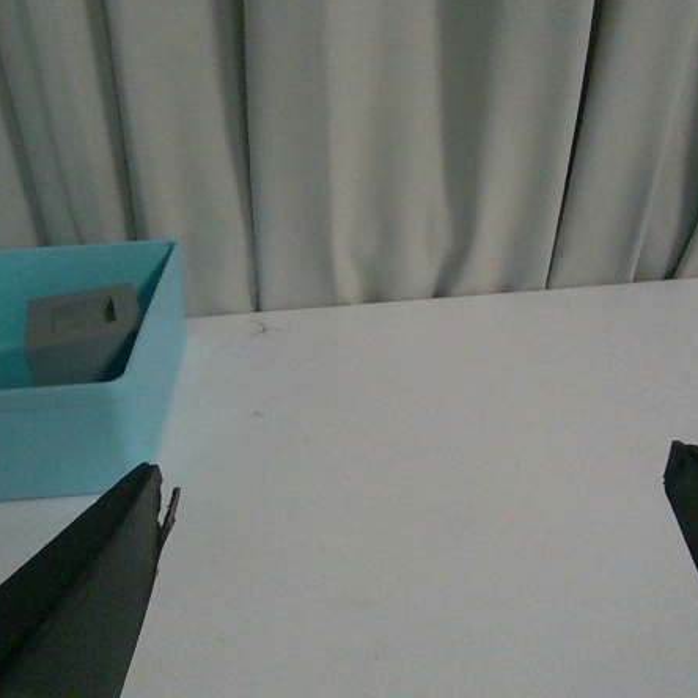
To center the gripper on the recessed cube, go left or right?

Left.

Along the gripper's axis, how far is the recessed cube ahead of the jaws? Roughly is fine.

35 cm.

